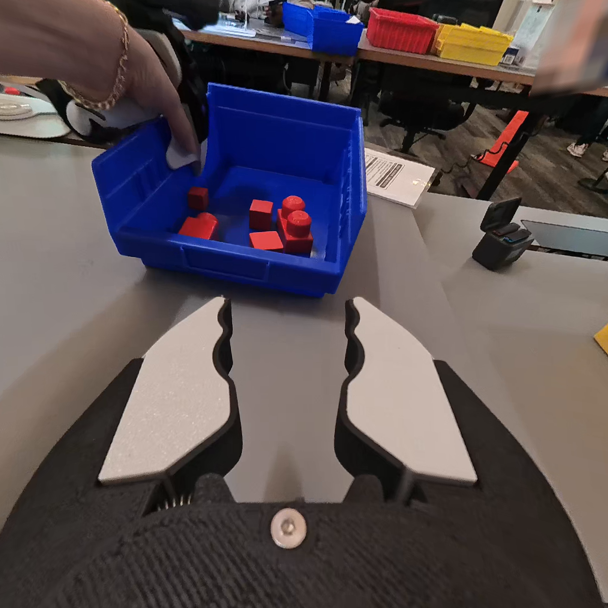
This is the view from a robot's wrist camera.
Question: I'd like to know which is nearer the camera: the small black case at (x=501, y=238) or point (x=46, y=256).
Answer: point (x=46, y=256)

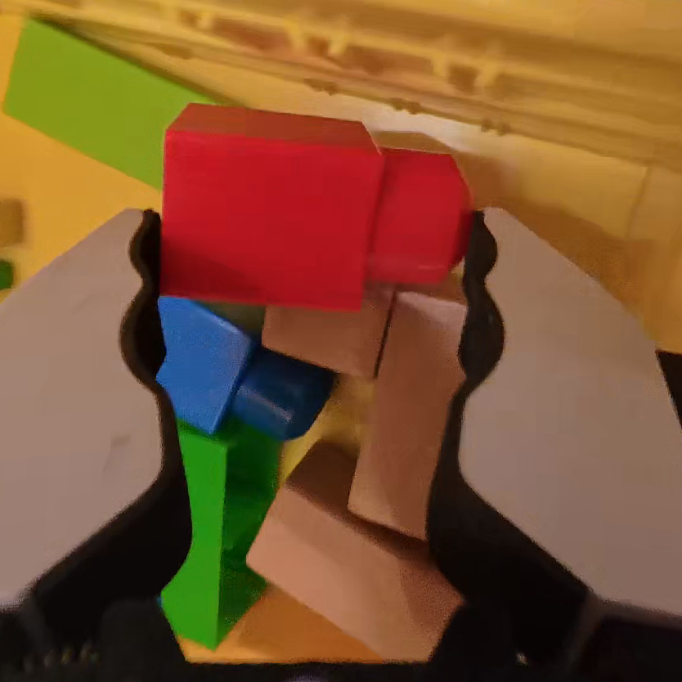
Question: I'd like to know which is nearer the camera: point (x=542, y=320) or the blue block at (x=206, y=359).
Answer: point (x=542, y=320)

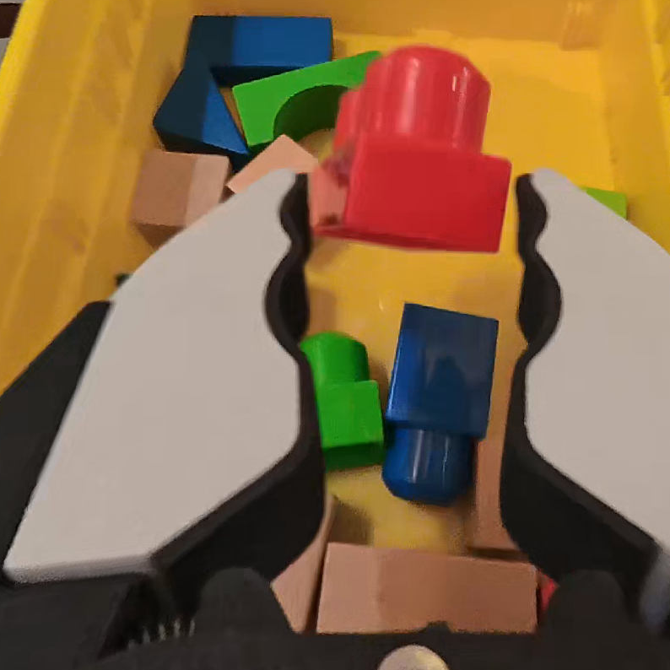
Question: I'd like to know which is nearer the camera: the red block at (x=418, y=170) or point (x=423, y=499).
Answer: red block at (x=418, y=170)

